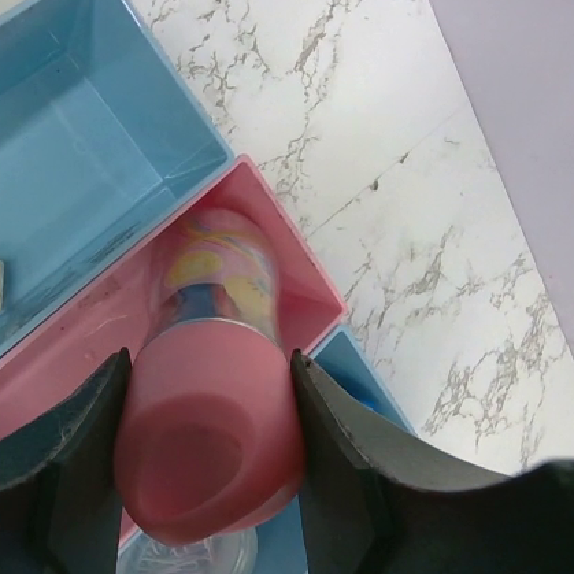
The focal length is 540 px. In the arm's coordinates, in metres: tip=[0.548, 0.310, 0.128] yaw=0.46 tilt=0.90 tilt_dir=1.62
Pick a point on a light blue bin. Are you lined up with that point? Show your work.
Light blue bin: pixel (51, 137)
Spot straight below the gripper: (110, 326)
Error right in the picture ≈ -0.024 m
Error up in the picture ≈ 0.080 m
Picture right, in the arm's axes = (cos(yaw), sin(yaw)) = (cos(0.46), sin(0.46)) = (0.896, 0.444)
Picture up, in the arm's axes = (-sin(yaw), cos(yaw)) = (-0.444, 0.896)
Move = error right × picture right + error up × picture up = -0.024 × (0.896, 0.444) + 0.080 × (-0.444, 0.896) = (-0.057, 0.061) m
Target = tip + move = (0.548, 0.310) + (-0.057, 0.061) = (0.491, 0.371) m
Length of the move = √((-0.057)² + 0.061²) = 0.083 m
Lined up (within 0.02 m)? 0.083 ≥ 0.02, so no
